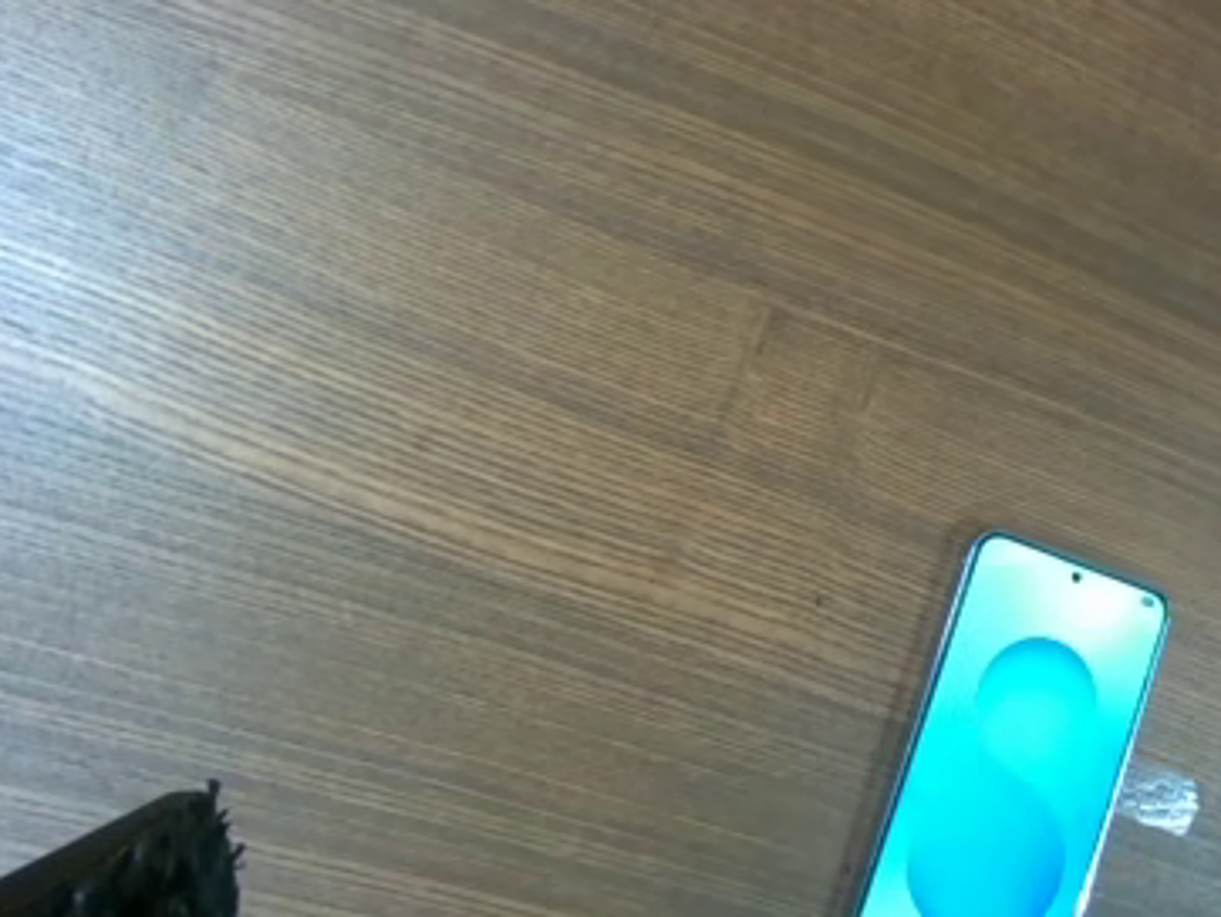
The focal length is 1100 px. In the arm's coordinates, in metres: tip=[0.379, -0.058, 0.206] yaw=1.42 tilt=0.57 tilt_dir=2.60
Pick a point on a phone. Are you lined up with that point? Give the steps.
Phone: pixel (976, 895)
Where the gripper would land: (573, 643)
Error right in the image: about 0.121 m
Error up in the image: about -0.076 m
Image right, in the arm's axes = (cos(yaw), sin(yaw)) = (cos(1.42), sin(1.42)) = (0.150, 0.989)
Image up, in the arm's axes = (-sin(yaw), cos(yaw)) = (-0.989, 0.150)
Move = error right * image right + error up * image up = 0.121 * (0.150, 0.989) + (-0.076) * (-0.989, 0.150) = (0.093, 0.108) m
Target = tip + move = (0.379, -0.058) + (0.093, 0.108) = (0.472, 0.050) m
Length of the move = sqrt(0.093^2 + 0.108^2) = 0.143 m
Lined up (within 0.02 m)? 0.143 >= 0.02, so no
